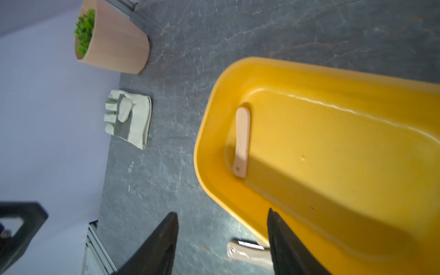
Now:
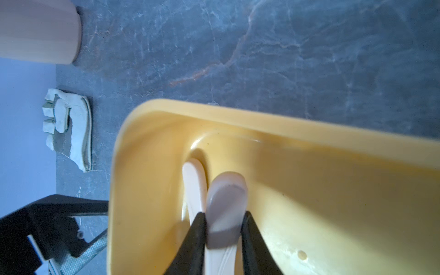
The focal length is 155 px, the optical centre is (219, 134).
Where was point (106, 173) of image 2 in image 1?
[160, 150]
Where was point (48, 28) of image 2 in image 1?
[132, 51]
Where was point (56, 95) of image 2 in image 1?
[122, 94]
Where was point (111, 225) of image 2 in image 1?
moved
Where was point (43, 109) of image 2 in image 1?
[106, 104]
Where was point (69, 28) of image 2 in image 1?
[143, 51]
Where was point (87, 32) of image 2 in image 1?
[154, 54]
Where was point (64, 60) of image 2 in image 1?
[132, 70]
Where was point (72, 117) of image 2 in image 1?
[134, 111]
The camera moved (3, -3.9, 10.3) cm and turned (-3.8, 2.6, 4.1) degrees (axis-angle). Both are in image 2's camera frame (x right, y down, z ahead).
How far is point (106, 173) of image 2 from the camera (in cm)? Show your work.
Match in image 1: (160, 150)
Lens distortion: small
Without the rotation = (160, 150) rotated by (3.8, -2.6, -4.1) degrees = (153, 144)
Parallax in x = 153 - 106 = 47 px
Pixels from centre = 153 - 219 = -66 px
Depth = (focal length * move right - pixels from centre * move ahead) / parallax = (155 * 3 - (-66) * 10.3) / 47 = (465 - (-679.8)) / 47 = 1144.8 / 47 = 24.4 cm
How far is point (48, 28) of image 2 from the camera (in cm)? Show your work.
Match in image 1: (132, 51)
Lens distortion: small, but non-square pixels can throw off triangulation
Estimated depth: about 23.6 cm
